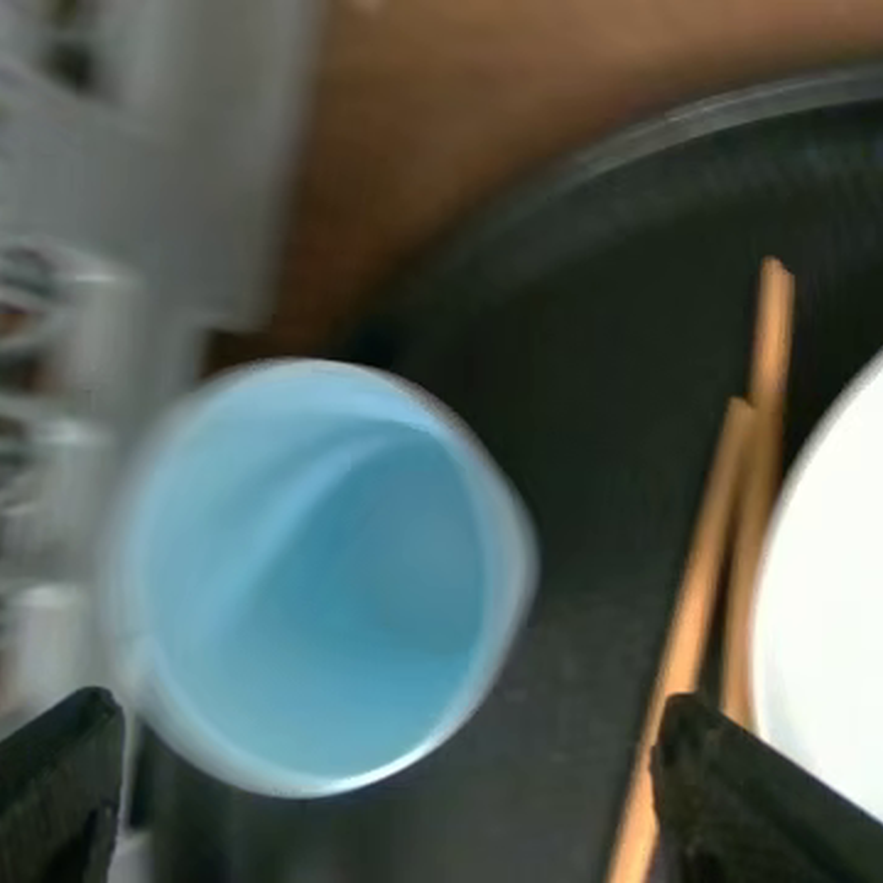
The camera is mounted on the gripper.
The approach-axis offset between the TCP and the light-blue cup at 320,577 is 81 millimeters.
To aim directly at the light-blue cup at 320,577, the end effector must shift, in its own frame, down.
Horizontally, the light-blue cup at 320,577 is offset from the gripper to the left.
